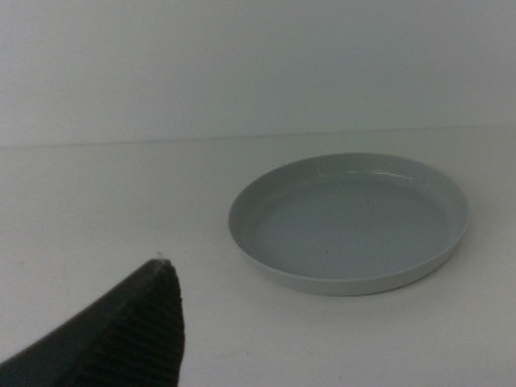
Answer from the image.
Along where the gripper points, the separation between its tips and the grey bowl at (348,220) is 340 millimeters.
